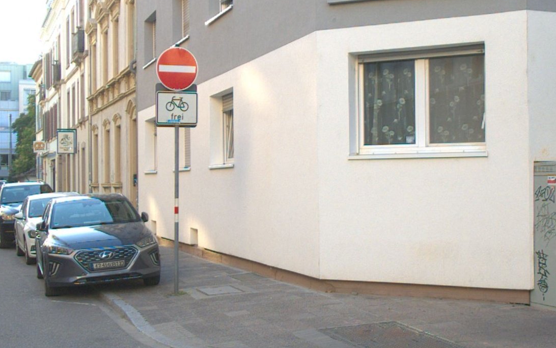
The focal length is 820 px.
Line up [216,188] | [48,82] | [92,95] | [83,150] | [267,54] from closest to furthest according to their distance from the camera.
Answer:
[267,54] < [216,188] < [92,95] < [83,150] < [48,82]

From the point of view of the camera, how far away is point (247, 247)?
1410 centimetres

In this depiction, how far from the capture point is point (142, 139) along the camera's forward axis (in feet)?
74.9

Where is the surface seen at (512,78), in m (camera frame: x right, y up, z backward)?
(2.83, 1.10, -9.96)

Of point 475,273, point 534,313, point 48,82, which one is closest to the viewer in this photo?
point 534,313

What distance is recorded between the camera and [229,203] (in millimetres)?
15081

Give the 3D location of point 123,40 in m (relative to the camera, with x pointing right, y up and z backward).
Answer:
(-4.89, 4.03, -25.97)

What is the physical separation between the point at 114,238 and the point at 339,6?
4651 mm

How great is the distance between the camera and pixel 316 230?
1127 cm

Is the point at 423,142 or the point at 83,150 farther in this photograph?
the point at 83,150

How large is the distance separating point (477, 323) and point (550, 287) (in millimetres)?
1222

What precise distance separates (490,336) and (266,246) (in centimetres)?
536

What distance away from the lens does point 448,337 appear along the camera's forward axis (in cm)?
837

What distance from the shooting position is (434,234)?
10372mm

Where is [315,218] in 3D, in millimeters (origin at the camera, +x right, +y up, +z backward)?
(512, -586, -11251)

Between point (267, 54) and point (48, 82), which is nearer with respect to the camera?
point (267, 54)

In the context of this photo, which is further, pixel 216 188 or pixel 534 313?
pixel 216 188

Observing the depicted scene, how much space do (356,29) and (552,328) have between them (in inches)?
173

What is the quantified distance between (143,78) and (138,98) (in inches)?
38.5

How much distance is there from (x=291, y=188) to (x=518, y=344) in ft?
15.9

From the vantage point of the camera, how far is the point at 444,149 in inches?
421

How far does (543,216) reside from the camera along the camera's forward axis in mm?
9627

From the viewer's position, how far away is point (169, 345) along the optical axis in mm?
8725
